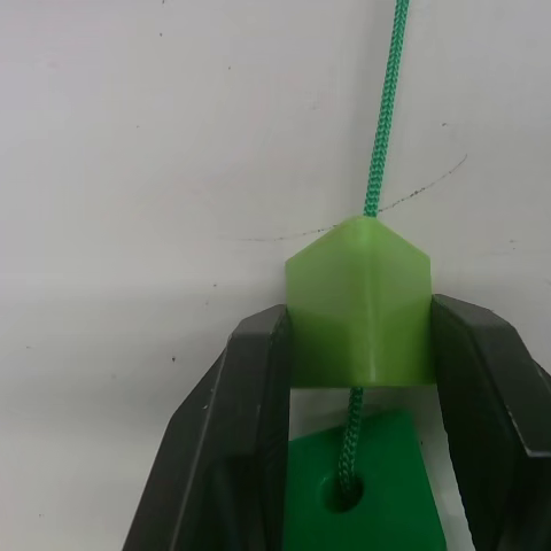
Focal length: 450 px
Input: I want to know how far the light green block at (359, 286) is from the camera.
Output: Roughly 0.083 m
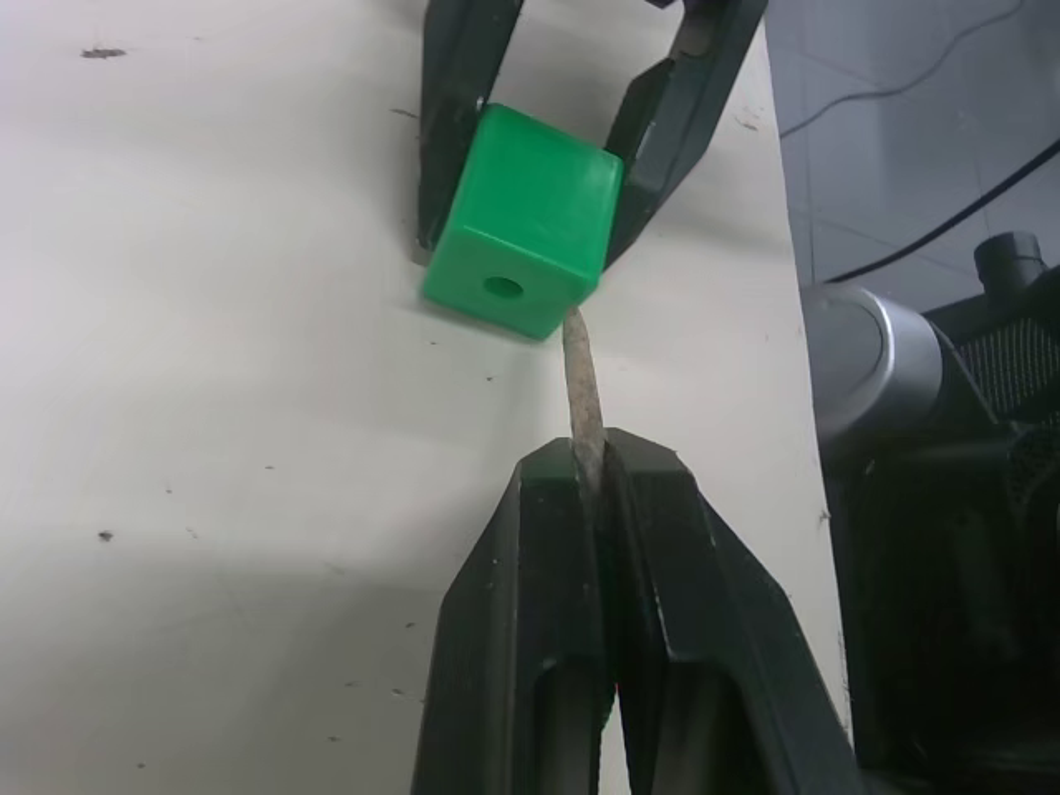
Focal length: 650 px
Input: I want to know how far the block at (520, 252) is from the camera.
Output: Roughly 0.112 m
